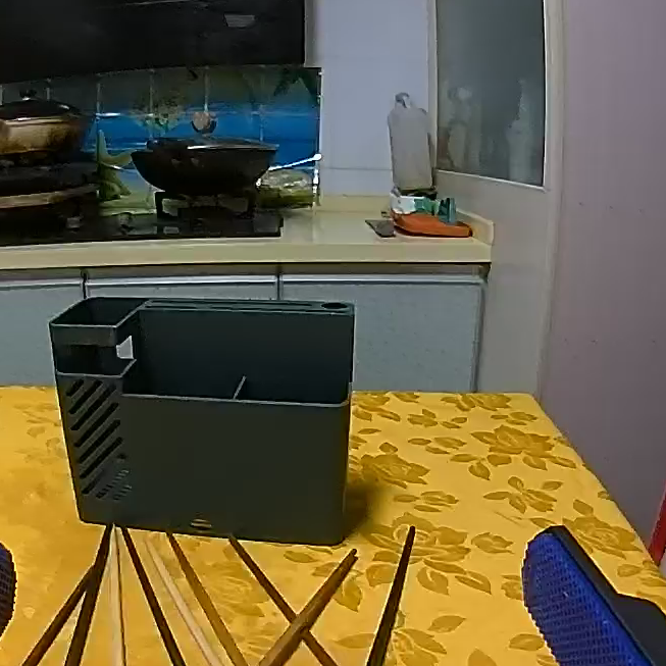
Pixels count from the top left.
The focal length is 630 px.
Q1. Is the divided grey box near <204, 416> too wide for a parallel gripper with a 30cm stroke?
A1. No.

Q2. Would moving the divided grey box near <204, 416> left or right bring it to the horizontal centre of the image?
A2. Right.

